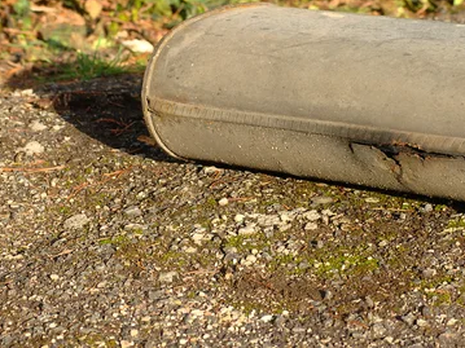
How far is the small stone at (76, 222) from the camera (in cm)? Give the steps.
Opposite edges: (63, 224), (90, 219)
Actual size ≈ 6.2 cm
Apparent size = sqrt((90 - 63)^2 + (224 - 219)^2) = 27 px
Focal length ≈ 1090 px
Distance = focal length * actual size / apparent size = 1090 * 6.2 / 27 = 250.3 cm
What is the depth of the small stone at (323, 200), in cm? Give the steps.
Opposite edges: (310, 201), (334, 200)
Actual size ≈ 5.5 cm
Apparent size = sqrt((334 - 310)^2 + (201 - 200)^2) = 24 px
Distance = focal length * actual size / apparent size = 1090 * 5.5 / 24 = 249.8 cm
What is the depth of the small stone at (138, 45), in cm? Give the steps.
Opposite edges: (120, 44), (153, 47)
Actual size ≈ 11.6 cm
Apparent size = sqrt((153 - 120)^2 + (47 - 44)^2) = 33 px
Distance = focal length * actual size / apparent size = 1090 * 11.6 / 33 = 383.2 cm
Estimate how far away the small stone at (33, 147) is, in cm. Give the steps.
Opposite edges: (22, 149), (44, 149)
Actual size ≈ 6.1 cm
Apparent size = 44 - 22 = 22 px
Distance = focal length * actual size / apparent size = 1090 * 6.1 / 22 = 302.2 cm
